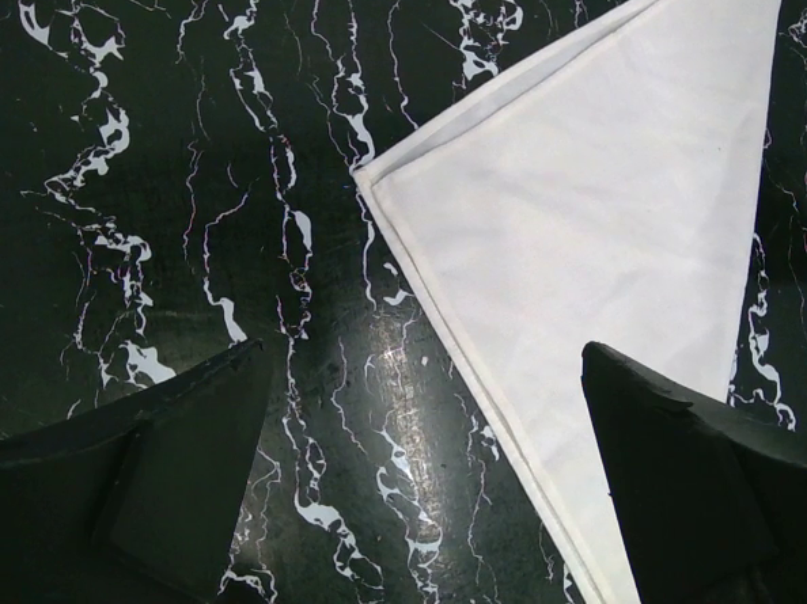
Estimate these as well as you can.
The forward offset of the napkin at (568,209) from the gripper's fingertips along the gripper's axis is 224 mm.
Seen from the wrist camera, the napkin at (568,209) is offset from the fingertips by 101 mm to the right.
